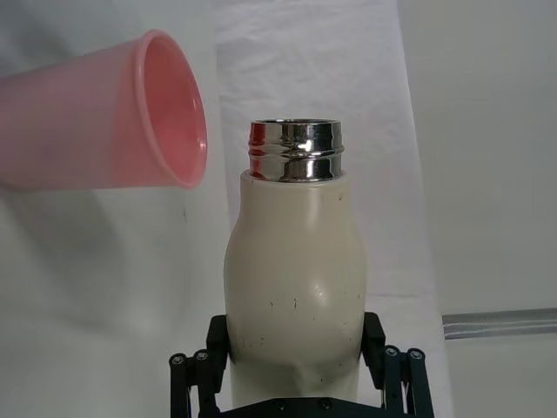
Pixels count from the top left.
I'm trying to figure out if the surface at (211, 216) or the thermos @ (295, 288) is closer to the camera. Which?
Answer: That's the thermos @ (295, 288).
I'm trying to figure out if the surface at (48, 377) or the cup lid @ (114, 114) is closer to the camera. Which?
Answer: That's the cup lid @ (114, 114).
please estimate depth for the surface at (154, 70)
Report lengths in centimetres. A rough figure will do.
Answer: Close to 16 centimetres.
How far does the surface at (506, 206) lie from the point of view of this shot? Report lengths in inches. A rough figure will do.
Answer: It's roughly 29 inches from the lens.
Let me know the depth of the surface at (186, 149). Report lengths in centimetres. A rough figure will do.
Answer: Roughly 18 centimetres.
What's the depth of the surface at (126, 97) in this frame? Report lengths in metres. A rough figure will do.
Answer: It's about 0.12 metres away.
